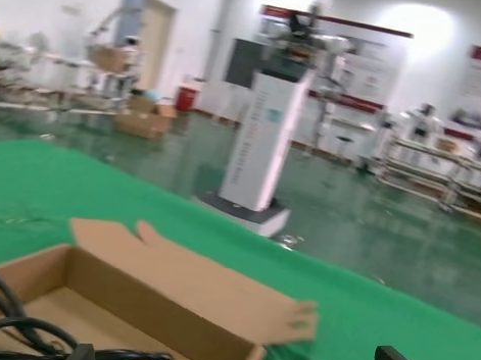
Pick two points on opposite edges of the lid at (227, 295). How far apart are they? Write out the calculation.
Physical size ≈ 31.4 cm
Endpoints: (71, 221), (313, 337)
Size in pixels = √((313 - 71)² + (337 - 221)²) = 268 px
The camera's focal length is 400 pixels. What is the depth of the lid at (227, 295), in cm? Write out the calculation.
Distance = focal length × physical size / size in pixels = 400 × 31.4 / 268 = 46.9 cm
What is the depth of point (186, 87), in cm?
687.7
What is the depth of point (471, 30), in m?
5.735
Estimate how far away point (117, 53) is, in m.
5.179
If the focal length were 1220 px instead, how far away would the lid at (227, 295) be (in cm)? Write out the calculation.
Distance = focal length × physical size / size in pixels = 1220 × 31.4 / 268 = 142.9 cm
